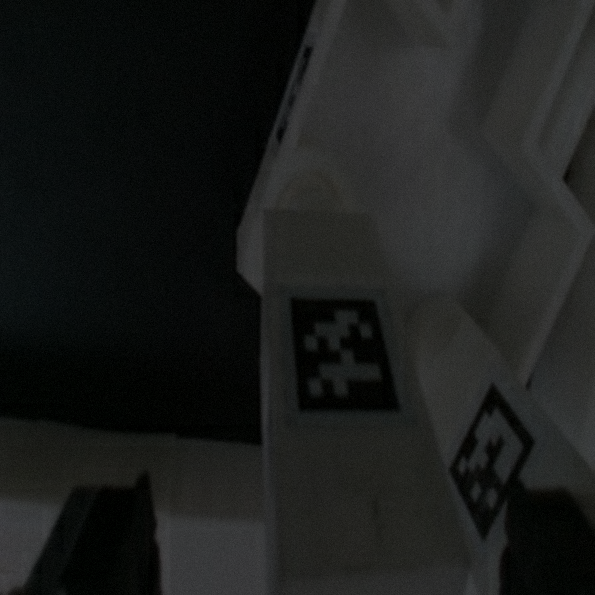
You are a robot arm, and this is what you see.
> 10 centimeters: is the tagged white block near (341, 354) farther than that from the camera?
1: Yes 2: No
2
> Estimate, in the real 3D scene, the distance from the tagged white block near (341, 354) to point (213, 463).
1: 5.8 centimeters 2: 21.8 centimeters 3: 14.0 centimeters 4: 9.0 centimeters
4
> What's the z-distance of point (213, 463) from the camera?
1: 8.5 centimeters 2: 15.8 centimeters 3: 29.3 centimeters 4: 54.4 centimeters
2
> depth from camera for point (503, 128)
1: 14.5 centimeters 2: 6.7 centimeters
1
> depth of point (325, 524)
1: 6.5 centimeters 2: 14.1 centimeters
1
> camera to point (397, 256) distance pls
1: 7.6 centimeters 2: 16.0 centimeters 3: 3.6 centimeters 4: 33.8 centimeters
2
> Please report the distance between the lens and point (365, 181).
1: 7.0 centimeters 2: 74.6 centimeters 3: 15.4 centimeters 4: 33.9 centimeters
3
